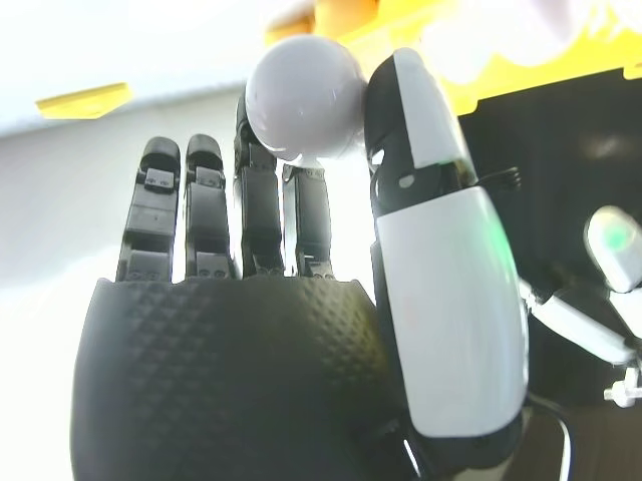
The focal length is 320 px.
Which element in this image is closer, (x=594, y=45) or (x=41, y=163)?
(x=594, y=45)

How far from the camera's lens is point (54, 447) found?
1.012 feet

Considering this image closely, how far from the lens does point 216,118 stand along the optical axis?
37.8 centimetres

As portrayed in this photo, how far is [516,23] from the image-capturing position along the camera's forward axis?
0.120 metres

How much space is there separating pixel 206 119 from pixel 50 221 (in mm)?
193

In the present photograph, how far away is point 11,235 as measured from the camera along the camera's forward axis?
280mm

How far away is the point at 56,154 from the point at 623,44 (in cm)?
46.3

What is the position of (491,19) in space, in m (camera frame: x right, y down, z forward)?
(0.069, -0.095, 0.126)

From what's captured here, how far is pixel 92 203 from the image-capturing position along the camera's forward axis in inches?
12.35

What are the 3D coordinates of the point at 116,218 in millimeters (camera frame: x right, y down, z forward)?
(-217, -32, 326)

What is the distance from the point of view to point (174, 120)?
1.153ft

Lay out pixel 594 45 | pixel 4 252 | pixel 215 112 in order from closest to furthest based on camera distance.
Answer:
pixel 594 45, pixel 4 252, pixel 215 112

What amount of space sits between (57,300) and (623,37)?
0.502m

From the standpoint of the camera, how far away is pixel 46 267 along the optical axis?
0.296m

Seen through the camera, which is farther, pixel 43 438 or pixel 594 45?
pixel 43 438

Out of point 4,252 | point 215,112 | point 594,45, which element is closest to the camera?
point 594,45

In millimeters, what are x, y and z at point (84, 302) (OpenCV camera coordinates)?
(-244, 53, 315)

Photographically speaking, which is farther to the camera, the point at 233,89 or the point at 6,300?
the point at 233,89

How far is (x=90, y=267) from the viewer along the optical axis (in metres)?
0.316

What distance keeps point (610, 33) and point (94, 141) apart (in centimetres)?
42.8

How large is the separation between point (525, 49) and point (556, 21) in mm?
14

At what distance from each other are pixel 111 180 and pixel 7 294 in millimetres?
141

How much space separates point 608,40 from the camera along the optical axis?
0.639 ft
